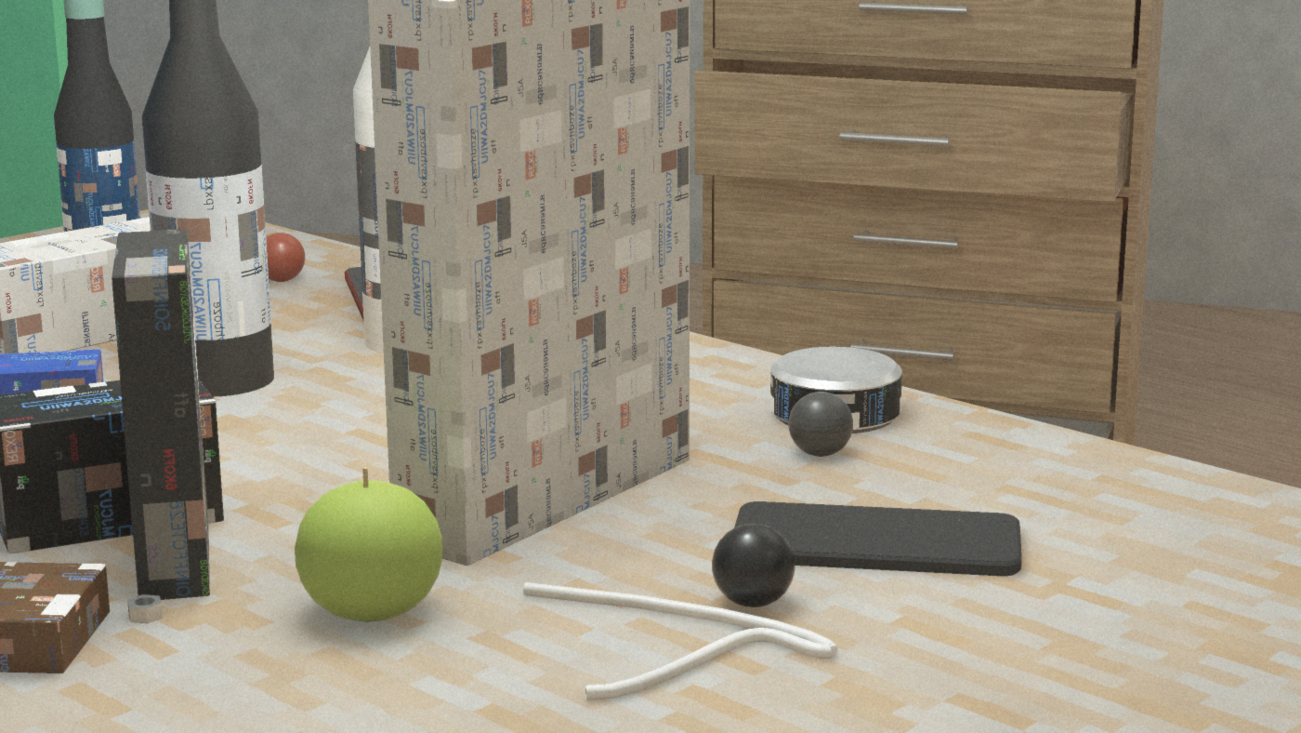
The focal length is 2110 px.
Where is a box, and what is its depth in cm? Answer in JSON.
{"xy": [162, 413], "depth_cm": 106.9}
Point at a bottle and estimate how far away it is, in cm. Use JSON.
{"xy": [93, 128], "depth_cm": 164.8}
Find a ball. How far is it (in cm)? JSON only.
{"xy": [821, 423], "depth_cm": 128.2}
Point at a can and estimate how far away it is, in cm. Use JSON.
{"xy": [842, 379], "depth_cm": 134.0}
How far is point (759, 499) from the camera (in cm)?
123.3
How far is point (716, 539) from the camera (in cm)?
117.6
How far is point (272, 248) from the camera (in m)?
1.69
